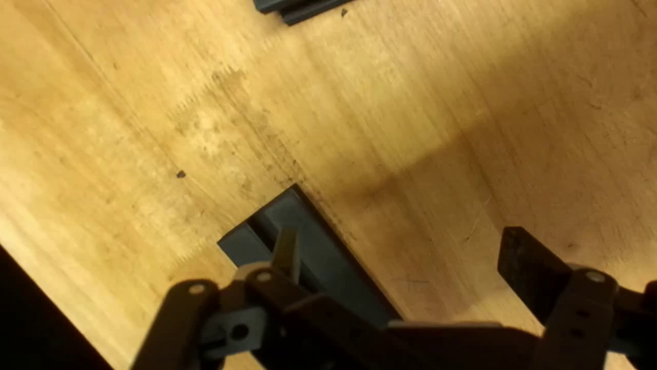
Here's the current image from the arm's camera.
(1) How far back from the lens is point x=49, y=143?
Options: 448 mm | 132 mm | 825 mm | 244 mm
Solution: 244 mm
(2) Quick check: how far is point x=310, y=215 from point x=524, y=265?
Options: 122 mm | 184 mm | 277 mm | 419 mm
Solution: 122 mm
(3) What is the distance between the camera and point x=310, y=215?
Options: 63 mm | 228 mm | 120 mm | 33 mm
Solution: 228 mm
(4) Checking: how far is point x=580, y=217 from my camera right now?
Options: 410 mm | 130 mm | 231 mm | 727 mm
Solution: 231 mm
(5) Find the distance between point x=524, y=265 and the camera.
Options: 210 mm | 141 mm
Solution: 141 mm
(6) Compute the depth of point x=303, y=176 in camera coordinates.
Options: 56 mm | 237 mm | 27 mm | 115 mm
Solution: 237 mm
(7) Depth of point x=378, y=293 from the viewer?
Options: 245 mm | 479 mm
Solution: 245 mm
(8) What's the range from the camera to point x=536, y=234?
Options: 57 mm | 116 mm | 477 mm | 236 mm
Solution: 236 mm
